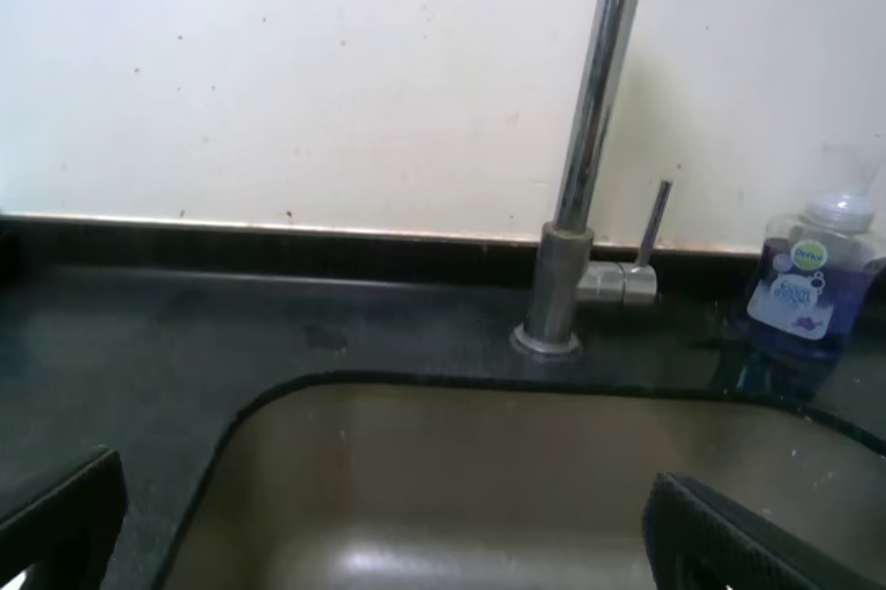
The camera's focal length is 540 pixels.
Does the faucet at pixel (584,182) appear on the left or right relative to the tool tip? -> right
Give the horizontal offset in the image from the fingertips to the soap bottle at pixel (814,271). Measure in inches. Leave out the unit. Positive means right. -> 11.6
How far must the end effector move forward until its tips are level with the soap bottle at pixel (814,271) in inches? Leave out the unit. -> 11.3
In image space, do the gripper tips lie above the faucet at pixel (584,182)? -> no
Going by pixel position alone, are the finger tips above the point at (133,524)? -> yes
